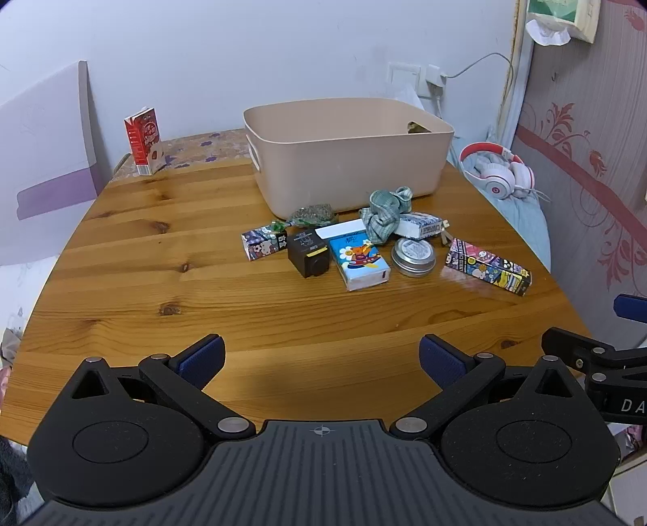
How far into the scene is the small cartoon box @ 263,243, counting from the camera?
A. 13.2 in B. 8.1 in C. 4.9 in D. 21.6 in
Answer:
A
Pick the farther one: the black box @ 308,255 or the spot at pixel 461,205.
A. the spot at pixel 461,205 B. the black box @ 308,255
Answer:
A
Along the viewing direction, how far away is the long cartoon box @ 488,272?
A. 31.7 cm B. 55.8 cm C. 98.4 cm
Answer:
A
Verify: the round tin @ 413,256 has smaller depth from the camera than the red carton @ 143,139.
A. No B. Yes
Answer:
B
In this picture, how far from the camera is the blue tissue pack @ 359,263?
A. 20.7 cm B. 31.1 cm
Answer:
B
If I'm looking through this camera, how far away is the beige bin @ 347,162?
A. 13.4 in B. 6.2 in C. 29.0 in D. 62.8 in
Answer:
A
